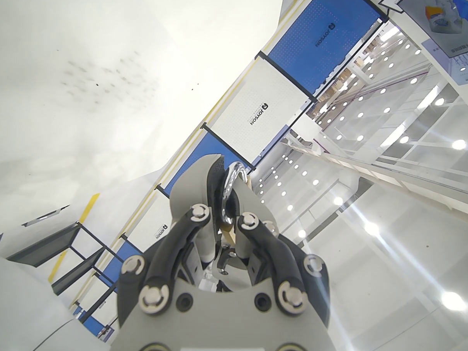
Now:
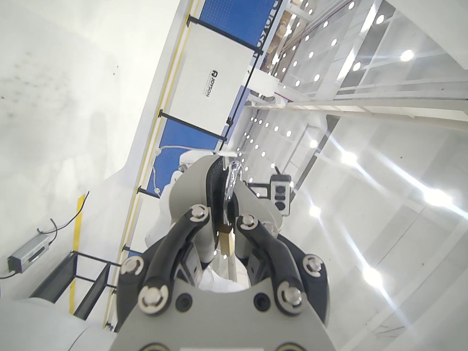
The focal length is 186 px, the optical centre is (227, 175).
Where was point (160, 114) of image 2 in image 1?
[203, 126]
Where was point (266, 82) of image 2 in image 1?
[308, 126]
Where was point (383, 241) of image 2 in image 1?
[383, 329]
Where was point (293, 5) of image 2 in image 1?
[356, 66]
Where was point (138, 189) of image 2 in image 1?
[157, 186]
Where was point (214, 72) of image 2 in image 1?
[265, 104]
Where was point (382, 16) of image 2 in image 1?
[442, 99]
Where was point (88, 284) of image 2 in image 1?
[77, 258]
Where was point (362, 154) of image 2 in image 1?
[387, 228]
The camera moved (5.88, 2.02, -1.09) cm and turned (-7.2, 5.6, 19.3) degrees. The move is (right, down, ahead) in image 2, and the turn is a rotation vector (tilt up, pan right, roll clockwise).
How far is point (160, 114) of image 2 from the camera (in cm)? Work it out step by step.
Match in image 1: (203, 126)
Lens distortion: small
With the camera's turn undone = (203, 126) rotated by (7.2, -5.6, -19.3) degrees = (163, 114)
Shift in x = 163 - 160 = 3 px, too small to triangulate
Depth ≈ 305.2 cm
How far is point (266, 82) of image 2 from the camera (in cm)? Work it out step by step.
Match in image 1: (308, 126)
Lens distortion: small
With the camera's turn undone = (308, 126) rotated by (7.2, -5.6, -19.3) degrees = (266, 81)
Shift in y = 81 - 82 = -1 px, too small to triangulate
Depth ≈ 840.1 cm
